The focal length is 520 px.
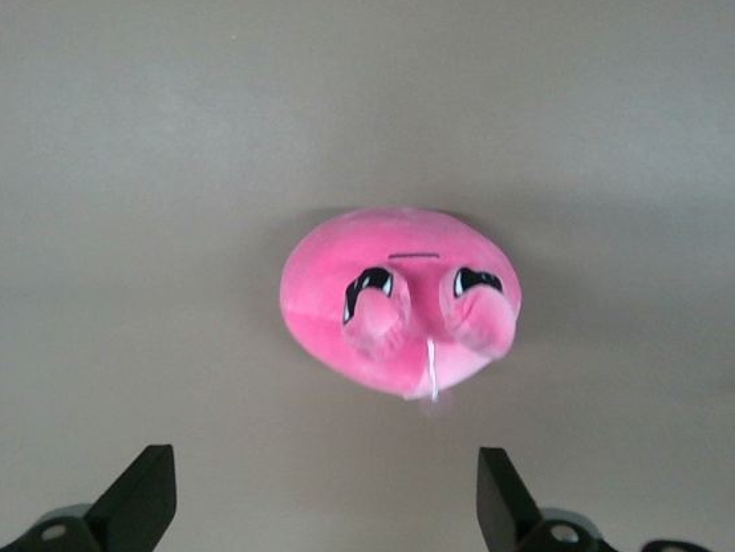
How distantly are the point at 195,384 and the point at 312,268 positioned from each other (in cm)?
22.1

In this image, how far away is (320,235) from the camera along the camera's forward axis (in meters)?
0.395

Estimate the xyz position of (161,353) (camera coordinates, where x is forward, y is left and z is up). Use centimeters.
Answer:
(50.6, 20.5, -7.7)

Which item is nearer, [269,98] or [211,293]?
[269,98]

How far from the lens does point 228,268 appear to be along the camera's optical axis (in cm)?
48.8

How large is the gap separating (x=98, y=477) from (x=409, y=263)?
0.429 m

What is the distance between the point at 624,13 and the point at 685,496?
1.551ft

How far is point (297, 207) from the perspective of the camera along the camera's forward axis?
1.558 feet

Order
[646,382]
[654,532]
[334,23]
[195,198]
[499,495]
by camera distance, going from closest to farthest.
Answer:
1. [499,495]
2. [334,23]
3. [195,198]
4. [646,382]
5. [654,532]

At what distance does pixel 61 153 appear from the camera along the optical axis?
1.533 feet

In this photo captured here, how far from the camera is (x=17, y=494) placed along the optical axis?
0.541 m

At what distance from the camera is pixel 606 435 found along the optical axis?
517mm

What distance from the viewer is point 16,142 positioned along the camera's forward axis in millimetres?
466

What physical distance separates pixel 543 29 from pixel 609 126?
102 mm

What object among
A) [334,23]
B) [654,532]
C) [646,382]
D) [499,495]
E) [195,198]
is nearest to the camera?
[499,495]

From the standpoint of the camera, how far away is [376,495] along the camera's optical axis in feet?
1.756

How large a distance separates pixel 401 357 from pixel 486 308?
85 mm

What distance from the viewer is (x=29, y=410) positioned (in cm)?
52.1

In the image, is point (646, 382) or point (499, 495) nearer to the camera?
point (499, 495)

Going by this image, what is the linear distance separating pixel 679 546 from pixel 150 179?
1.563 feet

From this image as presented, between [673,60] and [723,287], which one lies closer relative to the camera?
[673,60]

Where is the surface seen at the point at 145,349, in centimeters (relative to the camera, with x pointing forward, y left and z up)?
(50.6, 22.1, -7.3)

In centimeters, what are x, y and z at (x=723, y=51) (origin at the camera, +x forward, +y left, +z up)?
(44.3, -30.3, 19.2)
